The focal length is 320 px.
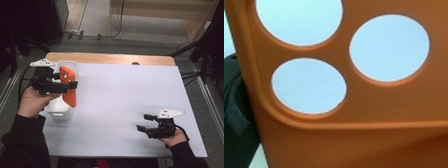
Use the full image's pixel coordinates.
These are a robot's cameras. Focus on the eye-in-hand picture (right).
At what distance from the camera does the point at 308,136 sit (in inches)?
3.37

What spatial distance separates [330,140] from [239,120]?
0.077 feet

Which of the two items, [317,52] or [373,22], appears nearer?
[317,52]

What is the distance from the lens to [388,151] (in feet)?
0.28

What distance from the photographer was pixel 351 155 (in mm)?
89

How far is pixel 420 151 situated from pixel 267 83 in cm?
4.4

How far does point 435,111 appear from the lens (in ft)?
0.26

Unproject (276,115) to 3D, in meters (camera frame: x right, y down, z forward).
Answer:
(-0.015, 0.008, 0.082)

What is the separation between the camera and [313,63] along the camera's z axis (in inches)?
13.90

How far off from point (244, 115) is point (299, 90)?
0.25 meters

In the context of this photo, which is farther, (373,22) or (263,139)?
(373,22)

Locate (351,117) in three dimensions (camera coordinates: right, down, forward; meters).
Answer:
(0.004, 0.008, 0.081)

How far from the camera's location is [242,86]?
81 millimetres

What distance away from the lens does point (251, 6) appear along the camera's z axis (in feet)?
0.22

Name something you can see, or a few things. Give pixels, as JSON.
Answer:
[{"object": "case", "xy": [411, 67]}]

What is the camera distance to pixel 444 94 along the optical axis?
7.6 cm
